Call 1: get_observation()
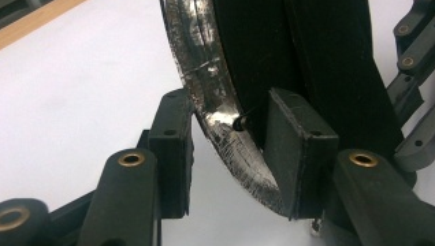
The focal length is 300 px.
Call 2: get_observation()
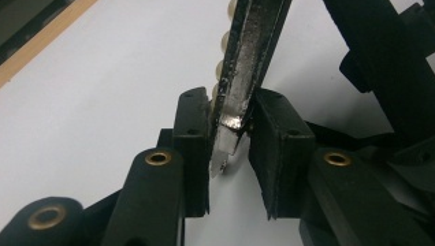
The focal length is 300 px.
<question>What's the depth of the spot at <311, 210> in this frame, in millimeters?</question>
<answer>Somewhere near 82 mm.</answer>
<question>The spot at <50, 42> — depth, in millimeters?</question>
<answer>Depth: 394 mm.</answer>
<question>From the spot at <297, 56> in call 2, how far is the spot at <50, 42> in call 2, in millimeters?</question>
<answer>Roughly 337 mm in a straight line.</answer>
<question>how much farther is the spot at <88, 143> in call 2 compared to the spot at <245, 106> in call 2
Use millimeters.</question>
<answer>Around 125 mm, I think.</answer>
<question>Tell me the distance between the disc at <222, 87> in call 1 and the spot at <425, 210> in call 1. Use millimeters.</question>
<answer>Roughly 64 mm in a straight line.</answer>
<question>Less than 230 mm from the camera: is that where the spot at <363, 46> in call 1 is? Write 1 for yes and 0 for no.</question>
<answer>1</answer>
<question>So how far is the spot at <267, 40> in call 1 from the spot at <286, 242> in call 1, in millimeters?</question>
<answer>~110 mm</answer>
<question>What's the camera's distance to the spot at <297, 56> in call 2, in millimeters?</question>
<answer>I'd say 227 mm.</answer>
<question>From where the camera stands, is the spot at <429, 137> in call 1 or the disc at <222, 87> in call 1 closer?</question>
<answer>The disc at <222, 87> in call 1 is closest.</answer>
